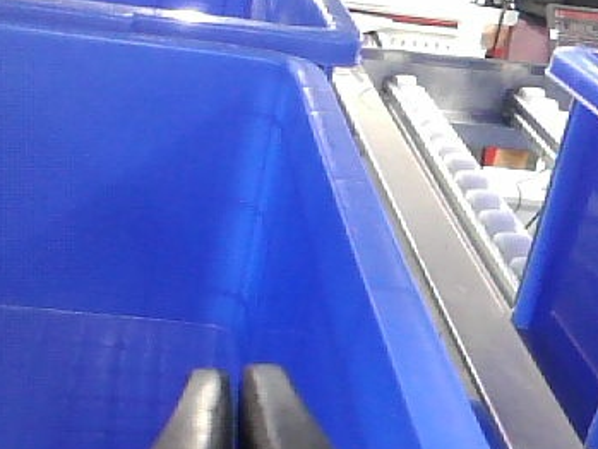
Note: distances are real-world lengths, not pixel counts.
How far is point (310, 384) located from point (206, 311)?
0.188 metres

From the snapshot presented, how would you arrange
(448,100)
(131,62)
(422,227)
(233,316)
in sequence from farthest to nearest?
(448,100) → (422,227) → (233,316) → (131,62)

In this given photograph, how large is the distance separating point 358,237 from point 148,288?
220mm

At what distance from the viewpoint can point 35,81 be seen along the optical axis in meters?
0.394

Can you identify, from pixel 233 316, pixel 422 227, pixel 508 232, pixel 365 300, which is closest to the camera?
pixel 365 300

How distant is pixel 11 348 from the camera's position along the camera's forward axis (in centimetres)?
42.0

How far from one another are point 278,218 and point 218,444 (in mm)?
293

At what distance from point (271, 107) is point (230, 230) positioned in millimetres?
71

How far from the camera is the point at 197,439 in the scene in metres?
0.093

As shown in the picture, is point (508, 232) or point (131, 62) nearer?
point (131, 62)

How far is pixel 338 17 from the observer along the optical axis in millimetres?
470

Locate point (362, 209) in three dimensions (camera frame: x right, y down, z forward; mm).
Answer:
(20, -5, 276)

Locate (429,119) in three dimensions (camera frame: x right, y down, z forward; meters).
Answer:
(0.134, -0.109, 0.886)

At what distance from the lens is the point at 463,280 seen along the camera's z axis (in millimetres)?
549

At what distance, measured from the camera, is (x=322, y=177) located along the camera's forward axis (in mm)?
305

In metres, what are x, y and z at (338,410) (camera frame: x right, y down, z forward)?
(0.011, 0.053, 0.243)

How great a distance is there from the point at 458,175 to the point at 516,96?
28.9cm

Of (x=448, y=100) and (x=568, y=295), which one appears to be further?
(x=448, y=100)

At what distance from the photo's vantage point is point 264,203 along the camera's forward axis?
0.422 m

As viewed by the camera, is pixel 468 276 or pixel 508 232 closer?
pixel 468 276

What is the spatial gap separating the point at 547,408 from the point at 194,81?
0.793ft

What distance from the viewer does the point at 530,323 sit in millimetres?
515

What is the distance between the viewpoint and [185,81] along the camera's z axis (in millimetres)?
402
